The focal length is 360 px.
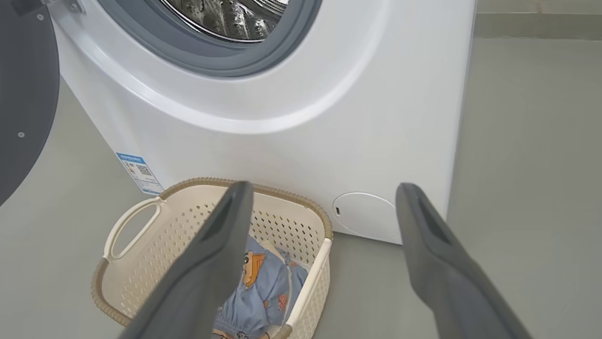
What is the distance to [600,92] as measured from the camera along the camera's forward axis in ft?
2.518

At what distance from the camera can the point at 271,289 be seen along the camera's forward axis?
48.2 cm

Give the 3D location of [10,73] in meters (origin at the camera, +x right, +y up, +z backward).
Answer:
(-0.353, 0.116, -0.446)

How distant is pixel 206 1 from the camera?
0.700 meters

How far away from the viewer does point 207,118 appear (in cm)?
53.5

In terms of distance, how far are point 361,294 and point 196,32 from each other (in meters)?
0.446

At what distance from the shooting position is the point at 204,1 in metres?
0.698

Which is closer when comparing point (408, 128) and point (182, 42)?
point (408, 128)

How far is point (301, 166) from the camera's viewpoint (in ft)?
1.683

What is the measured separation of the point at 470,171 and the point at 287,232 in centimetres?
36.3

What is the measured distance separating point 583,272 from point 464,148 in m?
0.292

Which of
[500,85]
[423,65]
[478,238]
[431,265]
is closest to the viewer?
[431,265]

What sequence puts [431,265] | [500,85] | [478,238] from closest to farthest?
[431,265] < [478,238] < [500,85]

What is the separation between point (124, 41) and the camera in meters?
0.506

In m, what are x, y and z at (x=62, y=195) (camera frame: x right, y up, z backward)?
(-0.545, -0.058, -0.847)

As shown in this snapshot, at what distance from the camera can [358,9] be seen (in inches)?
13.87

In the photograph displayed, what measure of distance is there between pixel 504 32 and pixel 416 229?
1133mm

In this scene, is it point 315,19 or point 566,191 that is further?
point 566,191

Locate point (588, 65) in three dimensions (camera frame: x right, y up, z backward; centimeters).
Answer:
(69.7, 25.3, -84.9)

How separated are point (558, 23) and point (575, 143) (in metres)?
0.460

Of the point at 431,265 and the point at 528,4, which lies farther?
the point at 528,4

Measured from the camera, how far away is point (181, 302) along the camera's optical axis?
0.233 ft

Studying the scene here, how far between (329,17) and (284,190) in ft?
0.817
